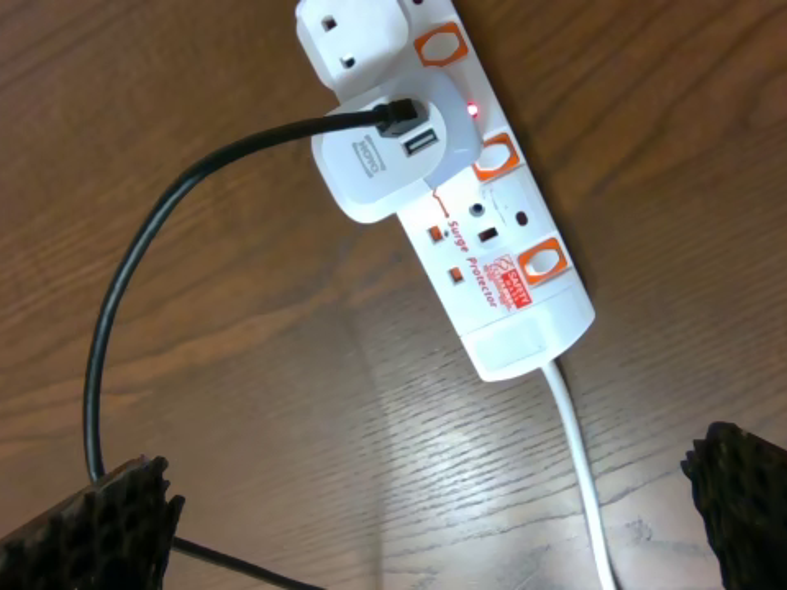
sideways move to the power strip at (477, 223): Right by 3.1cm.
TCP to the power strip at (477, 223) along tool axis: 16.9cm.
